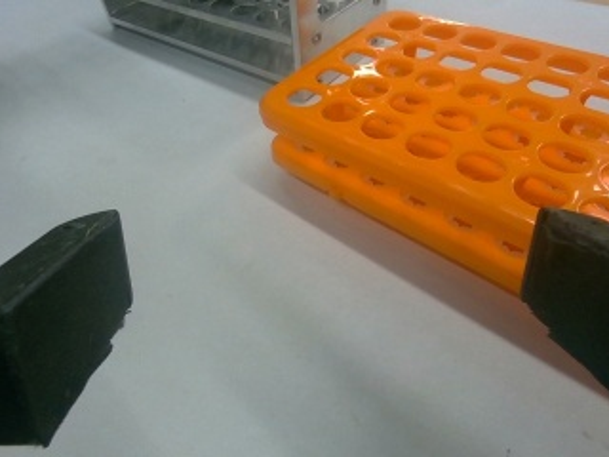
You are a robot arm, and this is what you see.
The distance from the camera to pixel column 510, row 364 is 6.2 inches.
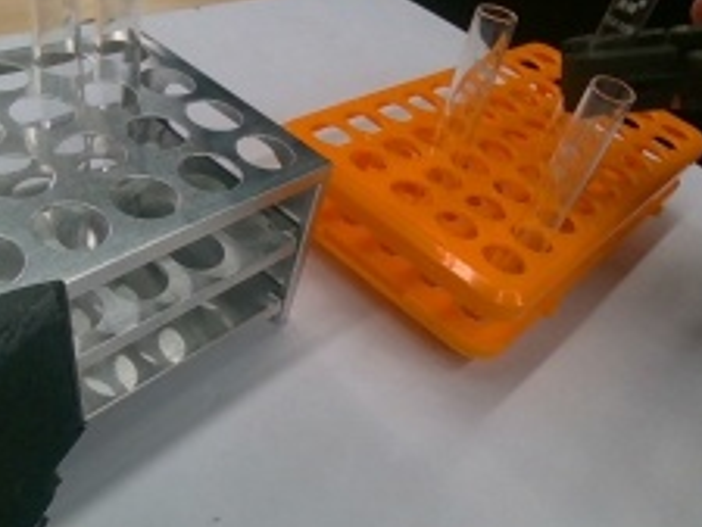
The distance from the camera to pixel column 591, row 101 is 8.7 inches.
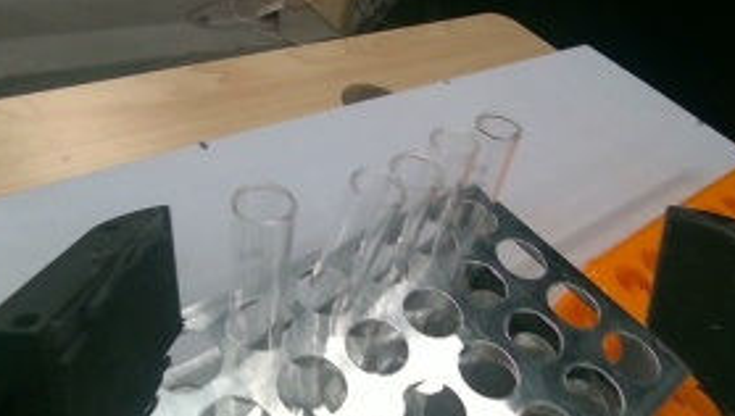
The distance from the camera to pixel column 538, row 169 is 15.0 inches.
